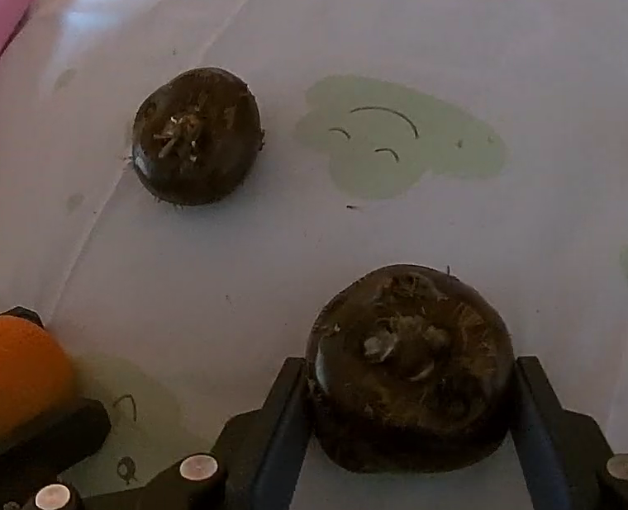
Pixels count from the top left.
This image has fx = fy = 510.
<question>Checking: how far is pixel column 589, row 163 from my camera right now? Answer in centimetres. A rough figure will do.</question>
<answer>13 centimetres</answer>
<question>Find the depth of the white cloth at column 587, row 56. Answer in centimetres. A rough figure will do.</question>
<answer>15 centimetres</answer>
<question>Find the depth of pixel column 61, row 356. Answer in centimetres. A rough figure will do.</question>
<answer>13 centimetres</answer>
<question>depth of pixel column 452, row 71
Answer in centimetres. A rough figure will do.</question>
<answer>16 centimetres</answer>
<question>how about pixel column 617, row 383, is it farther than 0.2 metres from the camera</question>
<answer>no</answer>
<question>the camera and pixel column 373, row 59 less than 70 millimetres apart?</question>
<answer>no</answer>
